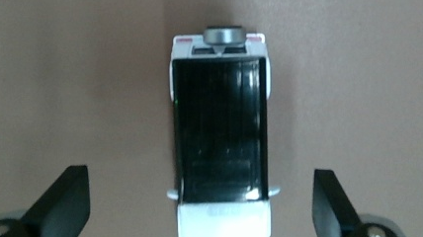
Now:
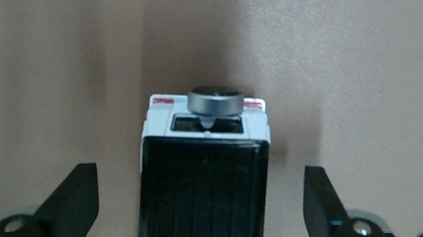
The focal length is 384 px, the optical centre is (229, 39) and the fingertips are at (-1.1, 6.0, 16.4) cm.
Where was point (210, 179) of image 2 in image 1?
[224, 87]
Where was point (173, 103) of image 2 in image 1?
[192, 40]
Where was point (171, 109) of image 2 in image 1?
[190, 43]
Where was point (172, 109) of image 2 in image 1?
[191, 43]
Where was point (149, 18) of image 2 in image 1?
out of view
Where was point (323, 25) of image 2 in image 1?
out of view
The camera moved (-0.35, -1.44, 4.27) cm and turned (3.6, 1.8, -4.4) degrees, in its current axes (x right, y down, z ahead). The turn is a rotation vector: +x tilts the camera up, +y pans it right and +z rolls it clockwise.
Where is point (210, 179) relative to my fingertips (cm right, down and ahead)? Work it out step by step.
Match in image 1: (224, 87)
Lens distortion: small
Corrected for the turn = (224, 87) rotated by (-3.6, -1.8, 4.4) degrees = (207, 111)
Parallax in y = 111 - 179 = -68 px
Pixels from centre = 111 - 39 = 72 px
Depth = (focal length * move down - pixels from centre * move ahead) / parallax = (384 * (-1.44) - 72 * 4.27) / (-68) = (-552.96 - 307.44) / (-68) = -860.4 / (-68) = 12.7 cm
Right of the camera = (x - centre x) * depth / focal length = (210 - 229) * 12.7 / 384 = -0.6 cm
Down from the camera = (y - centre y) * depth / focal length = (179 - 39) * 12.7 / 384 = 4.6 cm
From the fingertips = (right, down, depth) - fingertips = (-0.6, 4.6, 12.7) - (-1.1, 6.0, 16.4) = (0.5, -1.4, -3.7) cm
Would closing now pinch that exact spot? maybe
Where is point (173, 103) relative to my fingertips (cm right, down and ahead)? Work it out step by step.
Match in image 1: (192, 40)
Lens distortion: small
Corrected for the turn = (192, 40) rotated by (-3.6, -1.8, 4.4) degrees = (179, 61)
Parallax in y = 61 - 103 = -42 px
Pixels from centre = 61 - 39 = 22 px
Depth = (focal length * move down - pixels from centre * move ahead) / parallax = (384 * (-1.44) - 22 * 4.27) / (-42) = (-552.96 - 93.94) / (-42) = -646.9 / (-42) = 15.4 cm
Right of the camera = (x - centre x) * depth / focal length = (173 - 229) * 15.4 / 384 = -2.2 cm
Down from the camera = (y - centre y) * depth / focal length = (103 - 39) * 15.4 / 384 = 2.6 cm
From the fingertips = (right, down, depth) - fingertips = (-2.2, 2.6, 15.4) - (-1.1, 6.0, 16.4) = (-1.1, -3.4, -1.0) cm
Would closing now pinch that exact spot? no
